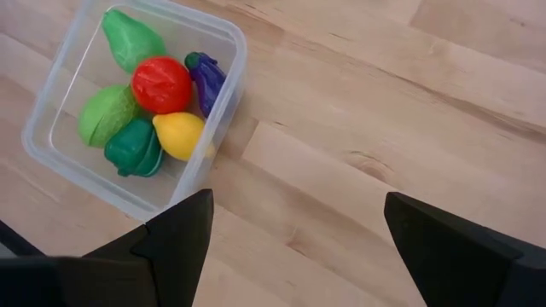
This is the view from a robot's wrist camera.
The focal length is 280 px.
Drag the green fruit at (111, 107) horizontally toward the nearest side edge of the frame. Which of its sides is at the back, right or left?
Right.
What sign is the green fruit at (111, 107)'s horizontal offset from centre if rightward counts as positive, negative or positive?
Negative.
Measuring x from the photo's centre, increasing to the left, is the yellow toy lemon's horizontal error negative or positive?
Positive.
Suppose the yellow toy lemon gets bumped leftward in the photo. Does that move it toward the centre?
No.
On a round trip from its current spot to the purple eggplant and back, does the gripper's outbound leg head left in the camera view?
Yes.
